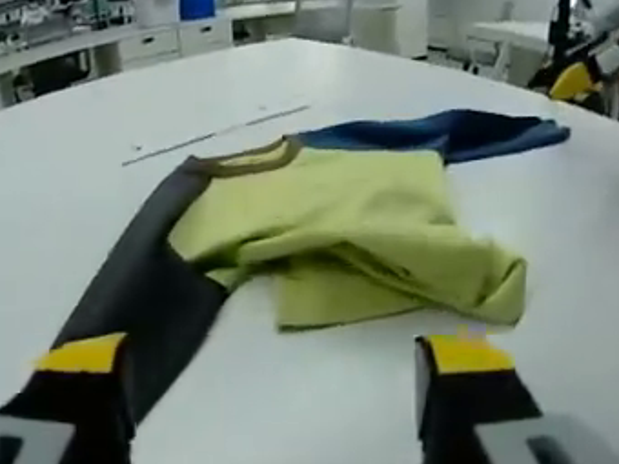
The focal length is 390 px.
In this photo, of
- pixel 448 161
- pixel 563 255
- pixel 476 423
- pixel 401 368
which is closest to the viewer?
pixel 476 423

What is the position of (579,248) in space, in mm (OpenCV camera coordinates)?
(246, 24, 286)

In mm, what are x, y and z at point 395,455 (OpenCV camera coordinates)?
(46, 114, 168)

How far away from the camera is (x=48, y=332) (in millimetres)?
220

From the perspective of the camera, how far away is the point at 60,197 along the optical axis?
0.368 metres

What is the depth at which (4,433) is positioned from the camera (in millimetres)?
53

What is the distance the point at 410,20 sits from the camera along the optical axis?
157.32 inches

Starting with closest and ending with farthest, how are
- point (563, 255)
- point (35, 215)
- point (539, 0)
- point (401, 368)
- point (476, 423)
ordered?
1. point (476, 423)
2. point (401, 368)
3. point (563, 255)
4. point (35, 215)
5. point (539, 0)

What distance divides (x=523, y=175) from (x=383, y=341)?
0.951ft

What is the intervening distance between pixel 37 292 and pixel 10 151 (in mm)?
405

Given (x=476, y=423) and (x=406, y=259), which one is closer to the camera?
(x=476, y=423)

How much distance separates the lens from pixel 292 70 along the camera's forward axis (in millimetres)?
794

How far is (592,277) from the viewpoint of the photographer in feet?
0.837

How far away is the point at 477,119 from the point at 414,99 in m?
0.206

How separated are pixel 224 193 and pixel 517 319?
278mm

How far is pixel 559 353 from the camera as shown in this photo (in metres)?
0.205

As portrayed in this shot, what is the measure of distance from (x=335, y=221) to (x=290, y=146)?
8.75 inches

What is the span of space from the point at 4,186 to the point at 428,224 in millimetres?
502

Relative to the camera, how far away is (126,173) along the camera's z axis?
16.19 inches

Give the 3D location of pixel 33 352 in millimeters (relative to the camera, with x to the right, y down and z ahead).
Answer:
(-183, 90, 204)

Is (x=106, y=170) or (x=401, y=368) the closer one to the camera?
(x=401, y=368)

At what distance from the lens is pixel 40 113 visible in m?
0.645

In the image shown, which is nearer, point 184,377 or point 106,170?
point 184,377
